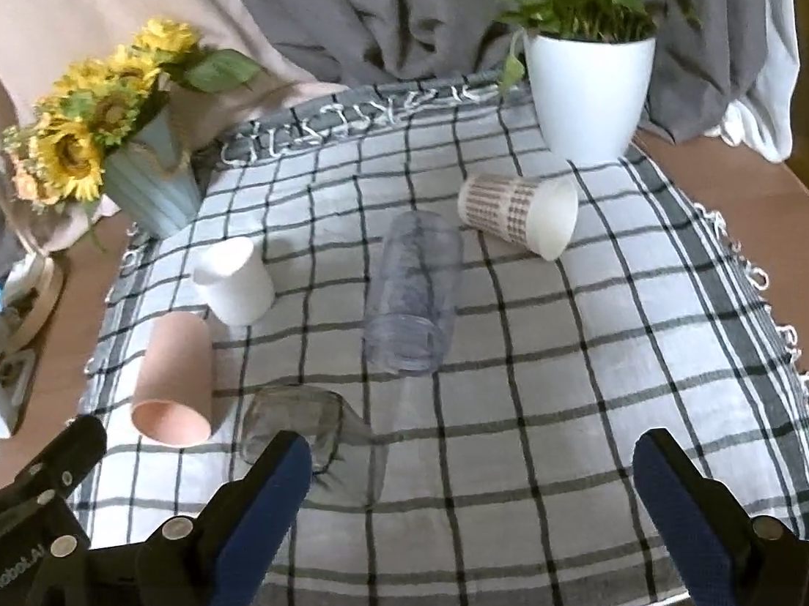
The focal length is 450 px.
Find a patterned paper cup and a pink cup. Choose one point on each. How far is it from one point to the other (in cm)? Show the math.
Patterned paper cup: at (527, 212), depth: about 36.8 cm
Pink cup: at (173, 388), depth: about 29.7 cm
Offset across the image: about 31.7 cm
Depth offset = 36.8 - 29.7 = 7.1 cm
Total distance = sqrt(offset across the image^2 + depth offset^2) = sqrt(31.7^2 + 7.1^2) = 32.5 cm
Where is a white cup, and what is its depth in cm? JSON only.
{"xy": [230, 275], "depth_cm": 35.0}
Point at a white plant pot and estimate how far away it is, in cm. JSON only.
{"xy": [588, 87], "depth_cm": 40.1}
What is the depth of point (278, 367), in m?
0.372
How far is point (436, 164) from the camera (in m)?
0.517
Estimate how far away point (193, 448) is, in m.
0.330
